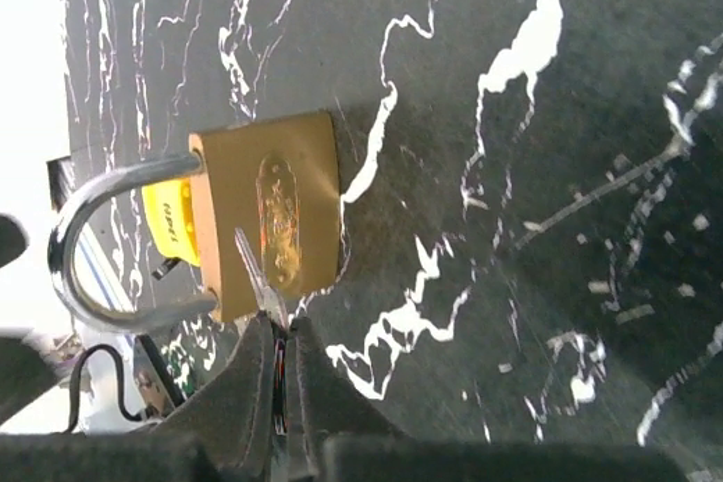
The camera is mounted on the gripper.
How wide does the hand have to open to take the brass padlock at (257, 168)?

0.054 m.

how big is the brass padlock at (257, 168) lengthwise

0.099 m.

What's the z-distance of the brass padlock at (257, 168) from the camera?

0.195 m.

